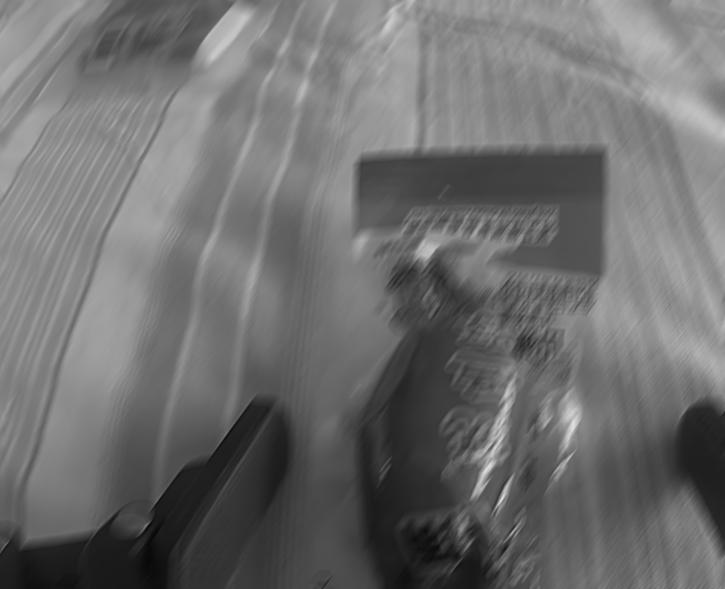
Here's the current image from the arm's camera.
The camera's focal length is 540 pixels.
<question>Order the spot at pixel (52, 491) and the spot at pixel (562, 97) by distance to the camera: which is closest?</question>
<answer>The spot at pixel (52, 491).</answer>
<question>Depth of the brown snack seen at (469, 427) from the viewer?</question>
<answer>9.0 cm.</answer>
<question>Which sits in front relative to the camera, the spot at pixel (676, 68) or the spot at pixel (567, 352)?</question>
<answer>The spot at pixel (567, 352).</answer>
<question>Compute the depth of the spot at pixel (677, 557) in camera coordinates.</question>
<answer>8.8 cm.</answer>
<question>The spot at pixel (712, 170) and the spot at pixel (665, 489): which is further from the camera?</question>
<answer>The spot at pixel (712, 170).</answer>
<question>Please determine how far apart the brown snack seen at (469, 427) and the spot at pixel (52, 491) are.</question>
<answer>11.6 cm.</answer>
